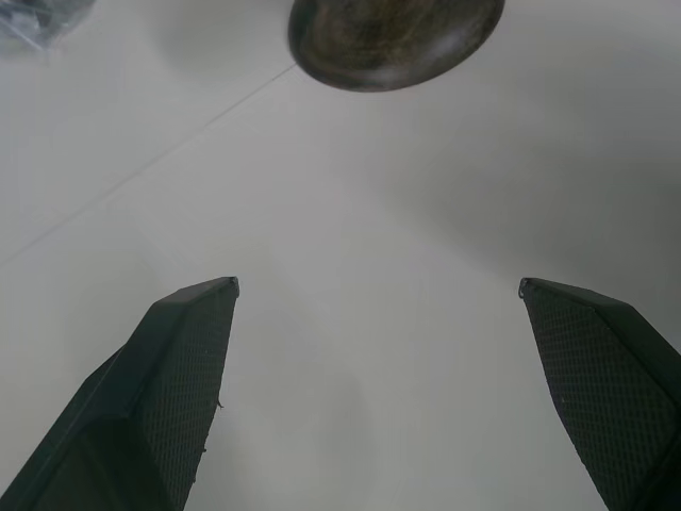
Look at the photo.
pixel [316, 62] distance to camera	32.1 centimetres
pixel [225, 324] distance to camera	9.5 centimetres
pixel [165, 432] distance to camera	6.4 centimetres
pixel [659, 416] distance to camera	6.0 centimetres
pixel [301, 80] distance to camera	32.6 centimetres
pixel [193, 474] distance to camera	7.3 centimetres
